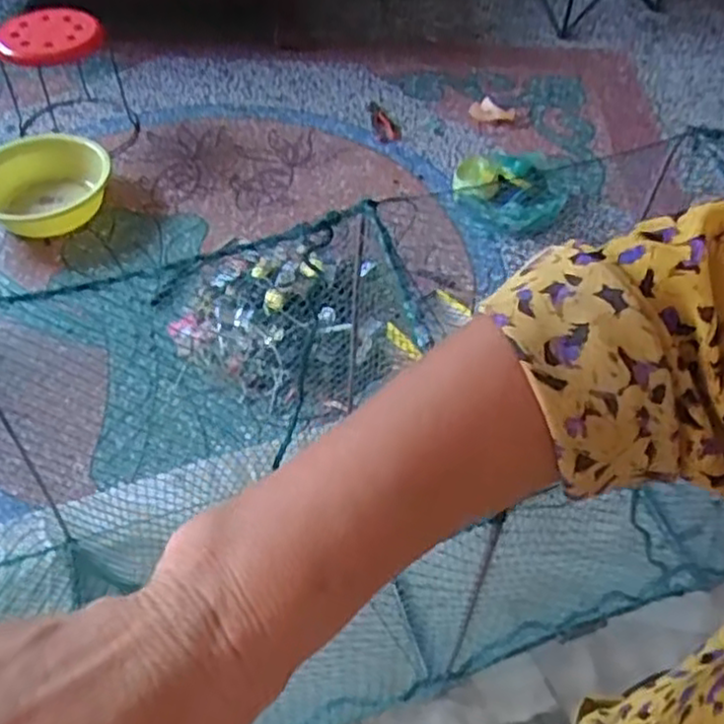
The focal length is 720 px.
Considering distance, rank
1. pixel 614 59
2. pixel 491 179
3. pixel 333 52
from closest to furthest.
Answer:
pixel 491 179
pixel 333 52
pixel 614 59

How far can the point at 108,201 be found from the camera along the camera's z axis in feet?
5.824

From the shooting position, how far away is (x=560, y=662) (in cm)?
50.6

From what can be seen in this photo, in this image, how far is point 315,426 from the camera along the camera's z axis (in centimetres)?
146.2

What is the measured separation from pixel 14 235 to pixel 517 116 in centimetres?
144.1

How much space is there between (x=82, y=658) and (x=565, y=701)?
41.0 cm

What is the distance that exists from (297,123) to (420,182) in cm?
40.8

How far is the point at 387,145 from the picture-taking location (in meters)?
2.047

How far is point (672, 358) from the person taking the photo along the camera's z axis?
0.753ft

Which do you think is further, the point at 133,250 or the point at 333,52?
the point at 333,52

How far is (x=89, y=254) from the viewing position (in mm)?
1698

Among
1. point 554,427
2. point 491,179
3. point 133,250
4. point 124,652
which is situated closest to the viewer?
point 124,652

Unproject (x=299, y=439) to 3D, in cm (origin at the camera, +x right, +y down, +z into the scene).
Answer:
(-12.6, 15.6, 144.7)

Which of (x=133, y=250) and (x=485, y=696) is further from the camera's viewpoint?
(x=133, y=250)

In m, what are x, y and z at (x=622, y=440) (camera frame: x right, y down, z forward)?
(0.084, 0.025, 0.234)

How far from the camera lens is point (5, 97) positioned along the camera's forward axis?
1.950m

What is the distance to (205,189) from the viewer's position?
6.006ft

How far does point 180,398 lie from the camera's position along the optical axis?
1484mm

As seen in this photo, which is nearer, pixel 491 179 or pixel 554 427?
pixel 554 427

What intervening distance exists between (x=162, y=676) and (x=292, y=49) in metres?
2.315

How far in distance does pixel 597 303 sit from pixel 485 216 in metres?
1.693

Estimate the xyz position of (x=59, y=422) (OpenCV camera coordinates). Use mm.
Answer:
(-608, 122, 1436)

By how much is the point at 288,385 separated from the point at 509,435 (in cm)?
124.1
